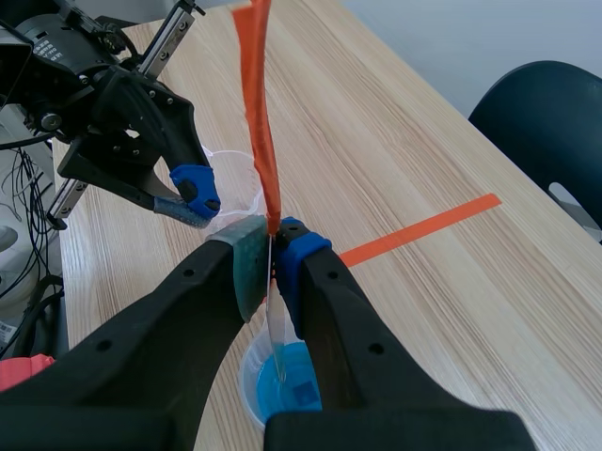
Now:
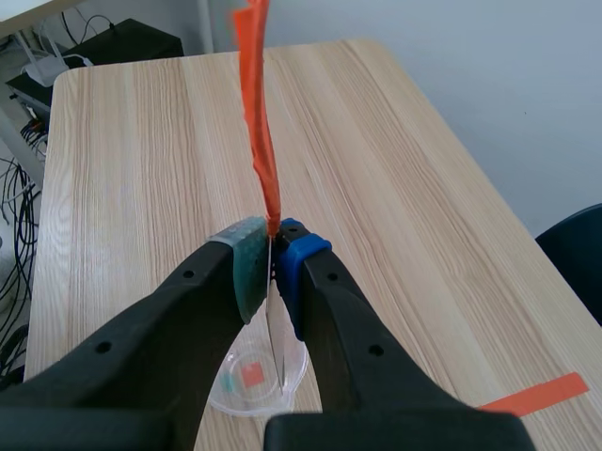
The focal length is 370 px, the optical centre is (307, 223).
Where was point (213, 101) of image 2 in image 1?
[181, 51]
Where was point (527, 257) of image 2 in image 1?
[452, 124]
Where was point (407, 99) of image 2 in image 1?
[347, 26]
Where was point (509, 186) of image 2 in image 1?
[463, 106]
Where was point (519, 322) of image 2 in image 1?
[446, 167]
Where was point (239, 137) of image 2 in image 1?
[207, 73]
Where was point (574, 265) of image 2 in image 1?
[497, 130]
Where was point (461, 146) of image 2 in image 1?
[395, 54]
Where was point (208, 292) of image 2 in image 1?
on the gripper
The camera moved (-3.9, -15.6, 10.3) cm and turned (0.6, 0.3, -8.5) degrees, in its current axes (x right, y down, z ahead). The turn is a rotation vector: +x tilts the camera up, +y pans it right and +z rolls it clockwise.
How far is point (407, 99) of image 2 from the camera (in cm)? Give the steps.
Match in image 1: (347, 26)
Lens distortion: small
Without the rotation = (347, 26) rotated by (-0.6, -0.3, 8.5) degrees = (373, 39)
Parallax in y = 39 - 99 = -60 px
Pixels from centre = 39 - 223 = -184 px
Depth = (focal length × move down - pixels from centre × move ahead) / parallax = (370 × (-15.6) - (-184) × 10.3) / (-60) = (-5772 - (-1895.2)) / (-60) = -3876.8 / (-60) = 64.6 cm
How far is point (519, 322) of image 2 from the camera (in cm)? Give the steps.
Match in image 1: (446, 167)
Lens distortion: small
Without the rotation = (446, 167) rotated by (-0.6, -0.3, 8.5) degrees = (450, 192)
Parallax in y = 192 - 322 = -130 px
Pixels from centre = 192 - 223 = -31 px
Depth = (focal length × move down - pixels from centre × move ahead) / parallax = (370 × (-15.6) - (-31) × 10.3) / (-130) = (-5772 - (-319.3)) / (-130) = -5452.7 / (-130) = 41.9 cm
